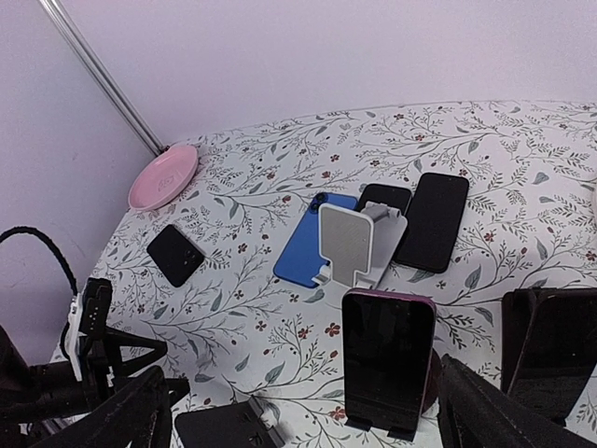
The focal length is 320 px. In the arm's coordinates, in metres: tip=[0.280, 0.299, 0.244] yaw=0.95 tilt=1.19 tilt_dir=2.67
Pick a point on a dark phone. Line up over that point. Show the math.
Dark phone: at (550, 350)
Going straight down, the gripper lands at: (386, 422)
Offset right in the image ≈ 0.138 m
Offset up in the image ≈ 0.016 m
Image right, in the arm's axes = (cos(yaw), sin(yaw)) = (cos(0.95), sin(0.95)) = (0.582, 0.813)
Image up, in the arm's axes = (-sin(yaw), cos(yaw)) = (-0.813, 0.582)
Move = offset right * image right + offset up * image up = 0.138 * (0.582, 0.813) + 0.016 * (-0.813, 0.582) = (0.067, 0.122) m
Target = tip + move = (0.280, 0.299) + (0.067, 0.122) = (0.347, 0.421) m
Length of the move = sqrt(0.067^2 + 0.122^2) = 0.139 m
Lined up already (within 0.02 m)? 0.139 >= 0.02, so no
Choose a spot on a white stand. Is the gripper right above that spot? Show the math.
White stand: at (353, 245)
Going straight down, the gripper lands at: (386, 422)
Offset right in the image ≈ -0.004 m
Offset up in the image ≈ 0.171 m
Image right, in the arm's axes = (cos(yaw), sin(yaw)) = (cos(0.95), sin(0.95)) = (0.582, 0.813)
Image up, in the arm's axes = (-sin(yaw), cos(yaw)) = (-0.813, 0.582)
Move = offset right * image right + offset up * image up = -0.004 * (0.582, 0.813) + 0.171 * (-0.813, 0.582) = (-0.141, 0.096) m
Target = tip + move = (0.280, 0.299) + (-0.141, 0.096) = (0.139, 0.395) m
Length of the move = sqrt((-0.141)^2 + 0.096^2) = 0.171 m
Lined up (within 0.02 m)? 0.171 >= 0.02, so no
